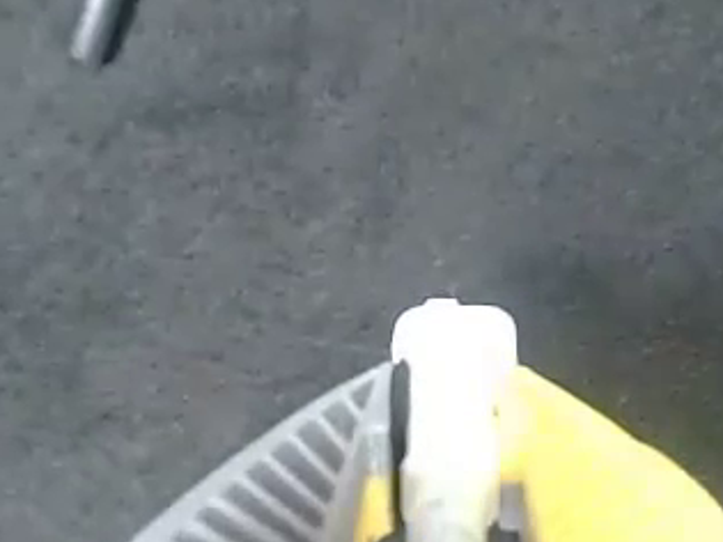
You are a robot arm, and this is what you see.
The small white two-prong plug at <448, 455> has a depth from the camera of 12.0 centimetres.
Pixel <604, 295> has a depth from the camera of 14.9 centimetres.
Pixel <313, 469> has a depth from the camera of 11.2 centimetres.
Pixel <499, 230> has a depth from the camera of 14.7 centimetres.
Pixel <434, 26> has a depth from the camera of 13.9 centimetres.
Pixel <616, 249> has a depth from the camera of 14.7 centimetres.
